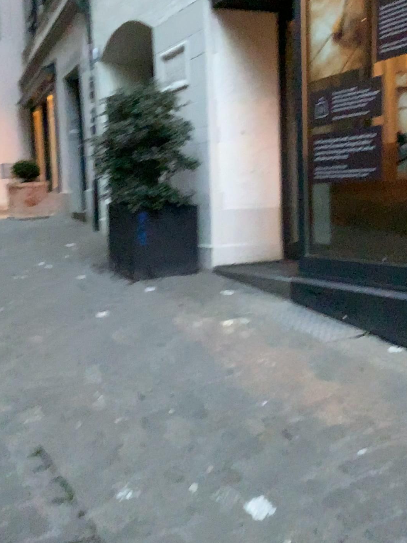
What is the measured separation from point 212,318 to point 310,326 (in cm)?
62

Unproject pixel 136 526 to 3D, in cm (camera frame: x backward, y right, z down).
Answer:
(-197, -21, 79)

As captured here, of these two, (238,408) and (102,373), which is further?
(102,373)

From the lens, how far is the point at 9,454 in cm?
237

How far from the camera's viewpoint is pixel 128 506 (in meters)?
2.07

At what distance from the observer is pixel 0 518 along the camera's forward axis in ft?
6.54

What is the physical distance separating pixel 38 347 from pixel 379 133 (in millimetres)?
2307

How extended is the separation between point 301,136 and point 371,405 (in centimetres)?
216

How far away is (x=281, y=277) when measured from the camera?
468 cm

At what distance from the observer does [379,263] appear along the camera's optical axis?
365 centimetres

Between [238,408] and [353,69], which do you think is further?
[353,69]

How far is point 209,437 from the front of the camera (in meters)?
2.48

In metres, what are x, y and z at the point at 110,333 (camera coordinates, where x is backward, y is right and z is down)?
(-3.70, -0.55, 0.36)

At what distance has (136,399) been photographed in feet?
9.27

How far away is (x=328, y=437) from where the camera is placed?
97.0 inches

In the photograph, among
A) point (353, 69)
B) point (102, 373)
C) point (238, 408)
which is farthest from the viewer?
point (353, 69)

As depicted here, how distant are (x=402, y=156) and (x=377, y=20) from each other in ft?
2.56

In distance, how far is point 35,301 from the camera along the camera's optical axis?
427cm

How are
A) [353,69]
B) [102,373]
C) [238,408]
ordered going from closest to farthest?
[238,408], [102,373], [353,69]

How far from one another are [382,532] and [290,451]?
511 millimetres

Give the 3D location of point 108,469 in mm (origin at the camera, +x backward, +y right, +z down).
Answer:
(-2289, -345, 713)

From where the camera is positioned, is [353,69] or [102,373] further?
[353,69]

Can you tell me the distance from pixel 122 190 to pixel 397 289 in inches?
94.7
